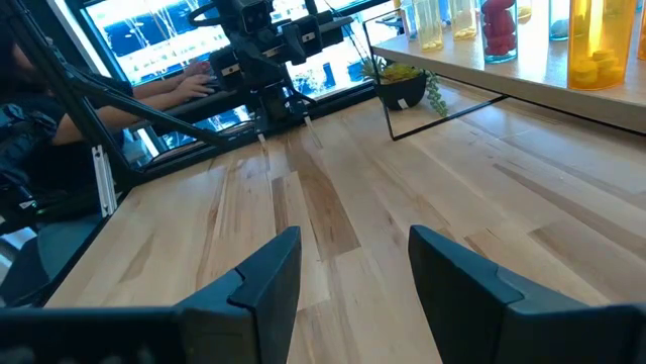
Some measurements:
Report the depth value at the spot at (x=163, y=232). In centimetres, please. 49.2 cm
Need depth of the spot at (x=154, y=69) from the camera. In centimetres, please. 317.6 cm
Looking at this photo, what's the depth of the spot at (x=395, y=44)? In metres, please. 0.405 m
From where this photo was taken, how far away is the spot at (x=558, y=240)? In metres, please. 0.269 m
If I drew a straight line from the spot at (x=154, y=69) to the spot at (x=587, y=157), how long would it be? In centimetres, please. 362.2 cm
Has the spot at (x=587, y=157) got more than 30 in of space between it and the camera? no
